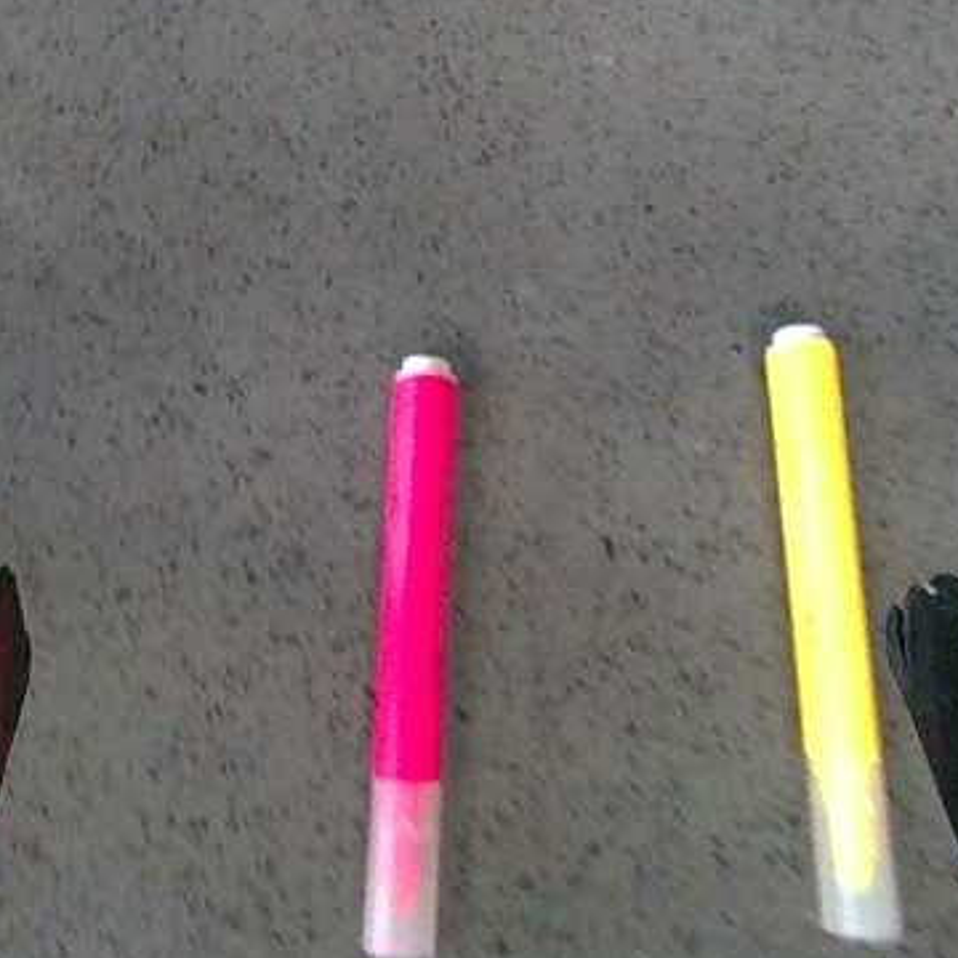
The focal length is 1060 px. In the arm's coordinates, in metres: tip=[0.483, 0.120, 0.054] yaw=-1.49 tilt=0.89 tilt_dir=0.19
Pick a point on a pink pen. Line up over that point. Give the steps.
Pink pen: at (416, 621)
Going straight down, the gripper lands at: (468, 698)
Offset right in the image: about -0.011 m
Offset up in the image: about 0.016 m
Image right, in the arm's axes = (cos(yaw), sin(yaw)) = (cos(-1.49), sin(-1.49)) = (0.081, -0.997)
Image up, in the arm's axes = (-sin(yaw), cos(yaw)) = (0.997, 0.081)
Move = offset right * image right + offset up * image up = -0.011 * (0.081, -0.997) + 0.016 * (0.997, 0.081) = (0.015, 0.012) m
Goal = tip + move = (0.483, 0.120) + (0.015, 0.012) = (0.498, 0.132) m
Distance to move = sqrt(0.015^2 + 0.012^2) = 0.019 m
Lined up before the move (within 0.02 m)? 0.019 < 0.02, so yes
